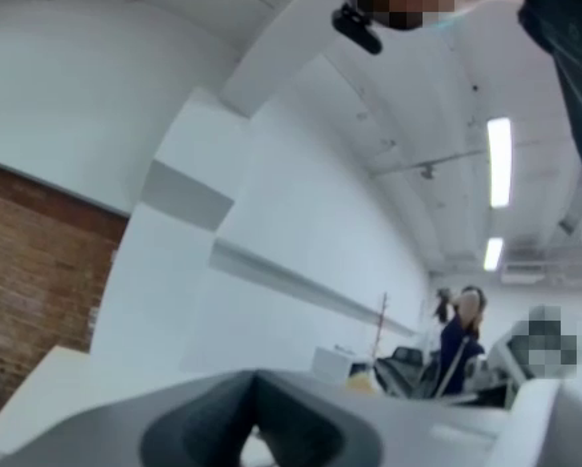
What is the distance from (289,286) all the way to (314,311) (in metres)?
0.38

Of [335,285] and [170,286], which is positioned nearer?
[170,286]

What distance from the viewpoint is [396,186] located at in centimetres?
271.3

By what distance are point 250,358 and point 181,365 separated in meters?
0.46

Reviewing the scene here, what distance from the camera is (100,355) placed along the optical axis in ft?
1.56

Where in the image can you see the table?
[51,391]

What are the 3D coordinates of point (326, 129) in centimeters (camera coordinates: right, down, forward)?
(37.3, -104.8, 201.0)

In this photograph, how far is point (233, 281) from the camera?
115.3 centimetres

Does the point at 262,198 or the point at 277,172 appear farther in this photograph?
the point at 277,172

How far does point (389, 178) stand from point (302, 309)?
6.860ft

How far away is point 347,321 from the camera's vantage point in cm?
197.4

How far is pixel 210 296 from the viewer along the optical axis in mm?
1033

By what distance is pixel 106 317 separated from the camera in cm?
53.9

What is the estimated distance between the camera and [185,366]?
2.757 feet

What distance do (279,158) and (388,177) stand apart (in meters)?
1.80

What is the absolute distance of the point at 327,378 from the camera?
111.3cm

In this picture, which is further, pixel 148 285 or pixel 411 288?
pixel 411 288

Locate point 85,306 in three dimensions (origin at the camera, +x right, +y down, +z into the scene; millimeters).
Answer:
(-940, 302, 589)
